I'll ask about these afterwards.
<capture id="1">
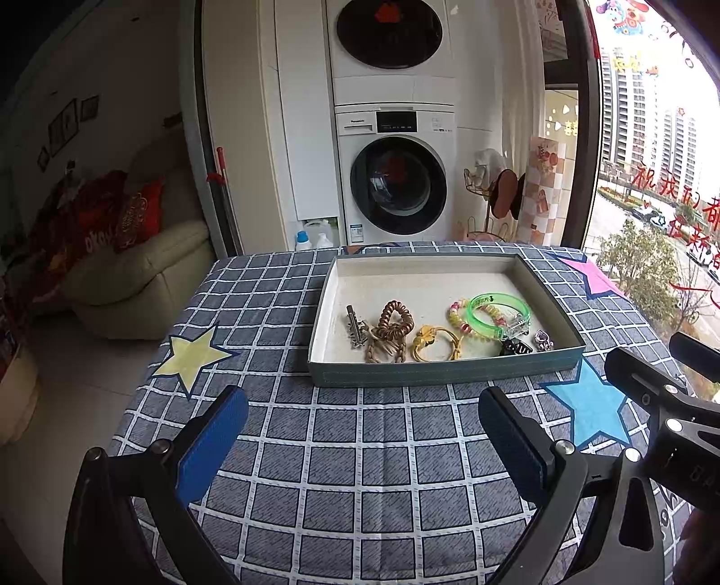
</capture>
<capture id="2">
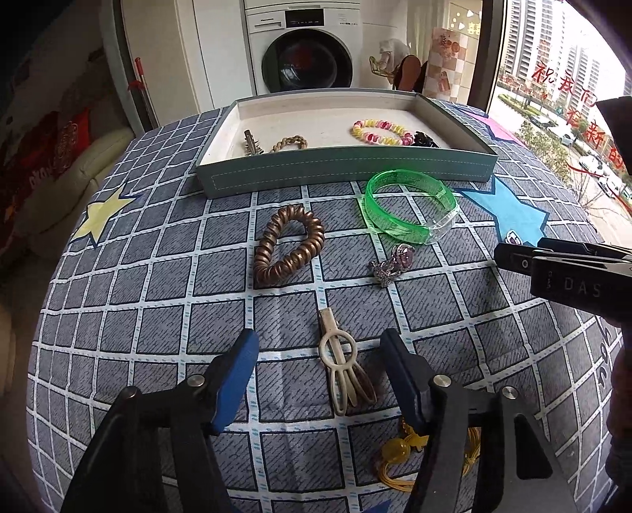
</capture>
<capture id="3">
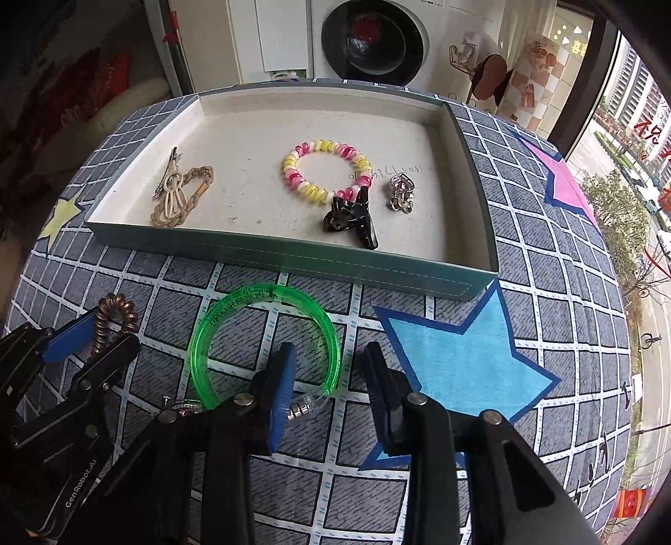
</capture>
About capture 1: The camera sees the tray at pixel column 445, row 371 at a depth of 24.0 cm.
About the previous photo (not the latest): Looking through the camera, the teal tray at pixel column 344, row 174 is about 19.4 cm away.
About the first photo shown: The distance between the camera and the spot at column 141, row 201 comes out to 109.1 cm.
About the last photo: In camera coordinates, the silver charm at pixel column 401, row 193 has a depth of 16.4 cm.
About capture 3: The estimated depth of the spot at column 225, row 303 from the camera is 13.6 cm.
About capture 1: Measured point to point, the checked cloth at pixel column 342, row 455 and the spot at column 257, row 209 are 111.1 cm apart.
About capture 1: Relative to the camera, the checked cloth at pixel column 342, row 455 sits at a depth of 20.4 cm.
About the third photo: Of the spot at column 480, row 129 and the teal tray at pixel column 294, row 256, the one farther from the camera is the spot at column 480, row 129.
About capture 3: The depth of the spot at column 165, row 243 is 13.8 cm.
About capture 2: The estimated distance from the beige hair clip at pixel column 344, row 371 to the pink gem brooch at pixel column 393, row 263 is 6.7 cm.
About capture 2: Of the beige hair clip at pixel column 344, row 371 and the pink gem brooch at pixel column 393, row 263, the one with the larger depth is the pink gem brooch.
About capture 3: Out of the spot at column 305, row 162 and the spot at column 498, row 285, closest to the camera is the spot at column 498, row 285.
